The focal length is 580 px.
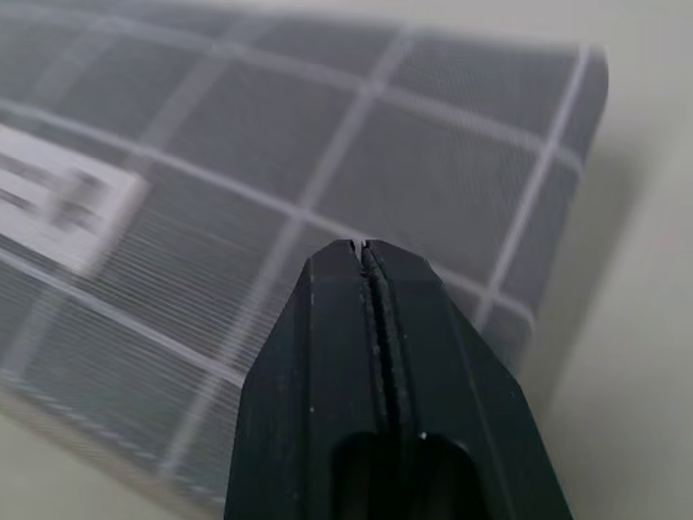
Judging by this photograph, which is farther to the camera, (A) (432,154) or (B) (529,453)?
(A) (432,154)

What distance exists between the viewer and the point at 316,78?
13.3 centimetres

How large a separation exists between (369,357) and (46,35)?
0.144 meters

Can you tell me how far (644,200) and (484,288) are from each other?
0.223ft

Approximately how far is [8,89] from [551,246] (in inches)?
5.48

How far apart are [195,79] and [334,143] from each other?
4.1cm

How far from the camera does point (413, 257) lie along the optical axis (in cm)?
8.5

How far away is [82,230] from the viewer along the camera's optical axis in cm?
12.2

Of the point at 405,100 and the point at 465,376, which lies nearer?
the point at 465,376

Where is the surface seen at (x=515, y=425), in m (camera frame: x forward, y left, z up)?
(0.063, -0.018, -0.017)

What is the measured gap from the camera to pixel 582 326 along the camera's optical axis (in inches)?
5.43

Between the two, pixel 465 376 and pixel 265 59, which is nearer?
pixel 465 376

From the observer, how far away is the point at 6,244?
0.123 meters

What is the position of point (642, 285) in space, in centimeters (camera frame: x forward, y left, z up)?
(14.1, -6.9, -0.6)

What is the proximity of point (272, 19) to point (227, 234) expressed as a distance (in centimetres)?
6.3

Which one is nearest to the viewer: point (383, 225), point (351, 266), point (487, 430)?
point (487, 430)

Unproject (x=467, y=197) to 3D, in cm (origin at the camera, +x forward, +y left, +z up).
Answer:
(11.7, -2.4, 1.3)

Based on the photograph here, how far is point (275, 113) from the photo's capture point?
0.429 feet

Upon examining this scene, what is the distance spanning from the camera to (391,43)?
0.134 meters

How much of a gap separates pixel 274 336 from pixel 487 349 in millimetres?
26

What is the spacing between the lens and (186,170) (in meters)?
0.126

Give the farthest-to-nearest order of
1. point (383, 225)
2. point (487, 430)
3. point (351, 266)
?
point (383, 225)
point (351, 266)
point (487, 430)

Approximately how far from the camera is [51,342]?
111mm
